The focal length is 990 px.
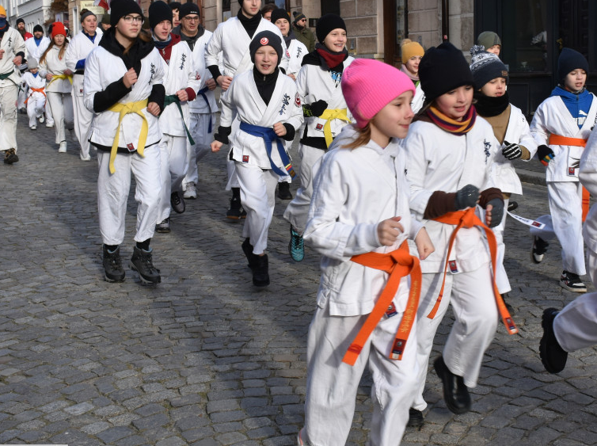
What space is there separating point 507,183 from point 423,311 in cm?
156

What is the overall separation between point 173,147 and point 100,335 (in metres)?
4.16

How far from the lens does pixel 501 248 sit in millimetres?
4952

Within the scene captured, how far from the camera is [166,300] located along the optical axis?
22.4 ft

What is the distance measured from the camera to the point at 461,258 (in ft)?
14.3

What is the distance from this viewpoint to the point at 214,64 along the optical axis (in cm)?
987

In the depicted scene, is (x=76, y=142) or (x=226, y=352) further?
(x=76, y=142)

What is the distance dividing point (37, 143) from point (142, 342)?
12632 mm

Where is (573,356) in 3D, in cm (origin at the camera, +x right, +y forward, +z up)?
(149, 540, -72)

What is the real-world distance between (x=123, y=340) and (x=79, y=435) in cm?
145

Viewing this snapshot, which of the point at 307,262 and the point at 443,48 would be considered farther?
the point at 307,262

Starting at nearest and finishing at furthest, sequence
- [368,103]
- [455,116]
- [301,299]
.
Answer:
[368,103] → [455,116] → [301,299]

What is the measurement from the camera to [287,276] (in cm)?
748

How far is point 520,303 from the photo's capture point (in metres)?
6.56

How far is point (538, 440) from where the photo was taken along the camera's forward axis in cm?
428

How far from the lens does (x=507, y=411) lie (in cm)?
463

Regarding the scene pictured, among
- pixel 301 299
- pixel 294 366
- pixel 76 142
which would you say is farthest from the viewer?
pixel 76 142

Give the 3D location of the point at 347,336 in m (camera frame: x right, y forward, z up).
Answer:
(0.19, 3.79, -0.43)

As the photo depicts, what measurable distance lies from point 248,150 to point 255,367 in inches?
96.9

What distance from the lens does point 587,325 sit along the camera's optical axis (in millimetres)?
4587

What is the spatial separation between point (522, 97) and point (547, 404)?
13166 mm

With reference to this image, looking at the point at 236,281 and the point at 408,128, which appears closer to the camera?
the point at 408,128

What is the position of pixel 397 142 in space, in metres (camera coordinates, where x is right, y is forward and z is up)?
(0.39, 3.97, 0.32)
